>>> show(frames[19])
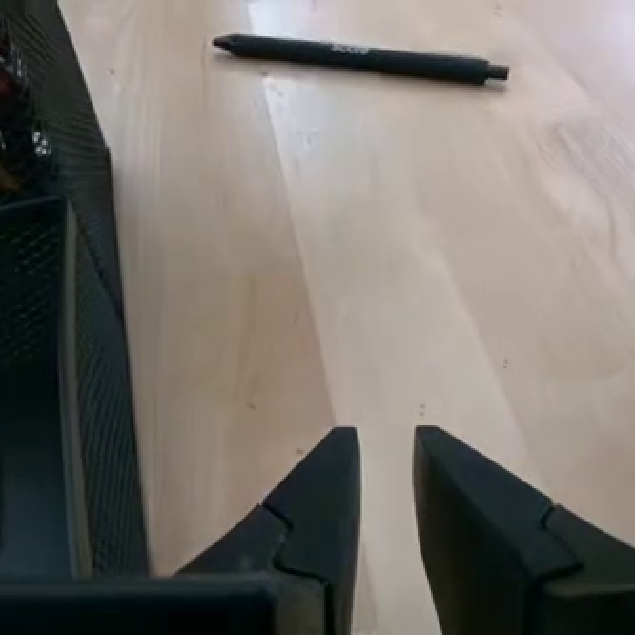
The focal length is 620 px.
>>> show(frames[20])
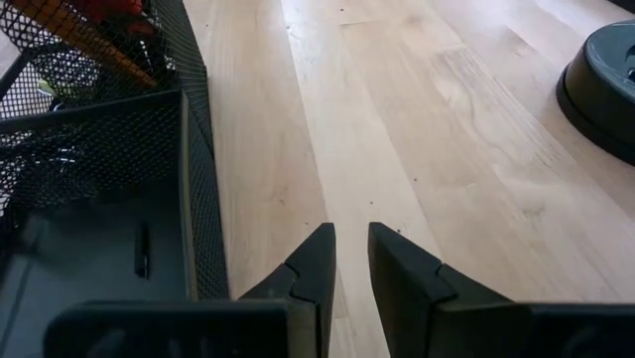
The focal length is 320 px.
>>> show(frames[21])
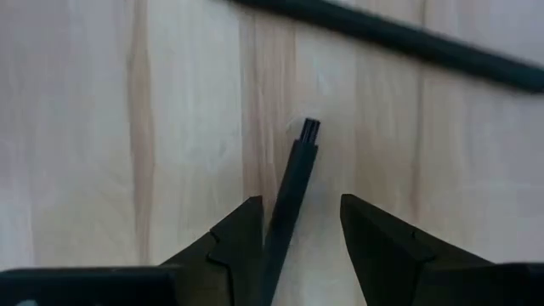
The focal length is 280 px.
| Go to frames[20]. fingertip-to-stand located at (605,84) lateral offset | 14.8 centimeters right |
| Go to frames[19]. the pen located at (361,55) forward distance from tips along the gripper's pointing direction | 22.6 centimeters |
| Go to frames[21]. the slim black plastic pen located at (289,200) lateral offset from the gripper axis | 0.4 centimeters left |
